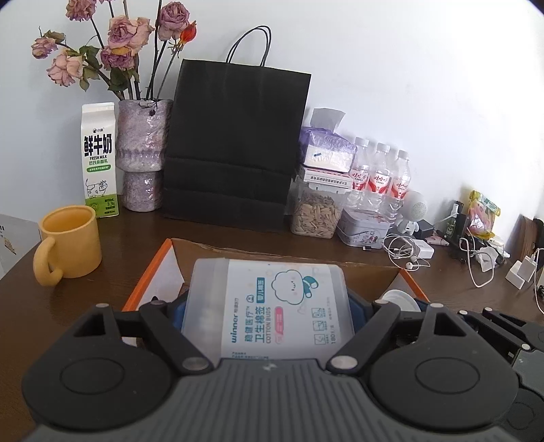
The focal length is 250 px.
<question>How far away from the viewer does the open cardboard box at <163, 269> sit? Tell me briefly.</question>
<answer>Its depth is about 269mm.</answer>
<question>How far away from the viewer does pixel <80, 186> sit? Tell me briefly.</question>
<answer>Its depth is about 571mm.</answer>
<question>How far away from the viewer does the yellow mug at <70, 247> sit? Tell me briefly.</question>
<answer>Its depth is about 262mm.</answer>
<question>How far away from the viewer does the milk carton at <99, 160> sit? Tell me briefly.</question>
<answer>Its depth is about 400mm.</answer>
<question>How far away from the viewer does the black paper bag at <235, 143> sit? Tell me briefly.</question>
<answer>Its depth is about 461mm.</answer>
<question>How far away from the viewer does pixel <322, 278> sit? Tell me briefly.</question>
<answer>Its depth is about 120mm.</answer>
